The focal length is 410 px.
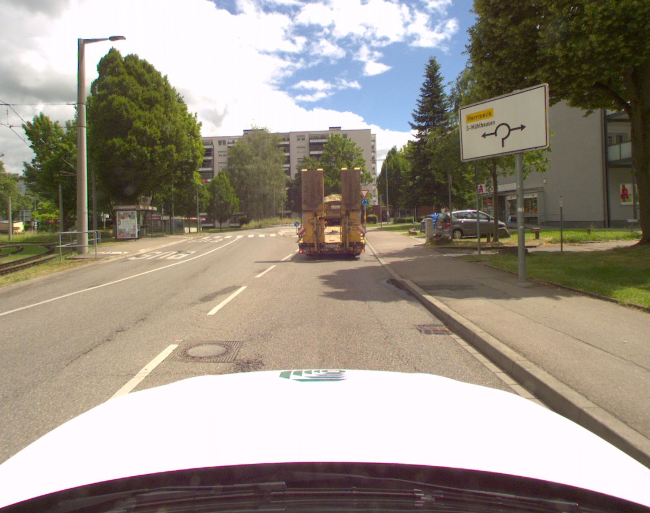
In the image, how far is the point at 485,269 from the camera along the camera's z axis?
35.0ft

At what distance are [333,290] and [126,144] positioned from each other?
2349 centimetres

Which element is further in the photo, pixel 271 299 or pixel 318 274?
pixel 318 274

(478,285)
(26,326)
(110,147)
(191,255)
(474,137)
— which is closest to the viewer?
(26,326)

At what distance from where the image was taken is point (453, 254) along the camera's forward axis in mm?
15453

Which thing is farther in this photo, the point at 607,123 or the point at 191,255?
the point at 607,123

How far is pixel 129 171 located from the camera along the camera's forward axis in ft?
89.6

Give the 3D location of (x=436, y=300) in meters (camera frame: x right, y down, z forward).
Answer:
(1.92, 0.72, 7.25)

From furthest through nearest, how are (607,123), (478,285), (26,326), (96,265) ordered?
1. (607,123)
2. (96,265)
3. (478,285)
4. (26,326)

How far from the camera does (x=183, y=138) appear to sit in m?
29.6

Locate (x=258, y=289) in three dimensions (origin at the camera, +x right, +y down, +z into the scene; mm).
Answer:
(-1497, 704, 8991)

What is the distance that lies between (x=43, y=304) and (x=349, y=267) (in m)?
8.29

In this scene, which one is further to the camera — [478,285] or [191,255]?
[191,255]

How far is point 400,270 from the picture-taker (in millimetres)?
12100

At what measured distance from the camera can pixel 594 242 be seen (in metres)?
18.7

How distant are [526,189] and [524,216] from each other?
2008mm

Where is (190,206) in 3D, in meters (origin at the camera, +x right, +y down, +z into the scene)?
(-15.43, -5.62, 45.28)

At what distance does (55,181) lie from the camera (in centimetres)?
4694

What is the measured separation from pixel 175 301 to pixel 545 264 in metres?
8.90

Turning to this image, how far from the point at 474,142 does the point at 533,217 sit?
24.2 metres

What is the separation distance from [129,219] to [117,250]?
9.87m

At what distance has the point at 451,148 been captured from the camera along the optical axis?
17012mm

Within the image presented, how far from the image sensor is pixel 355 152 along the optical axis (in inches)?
3059
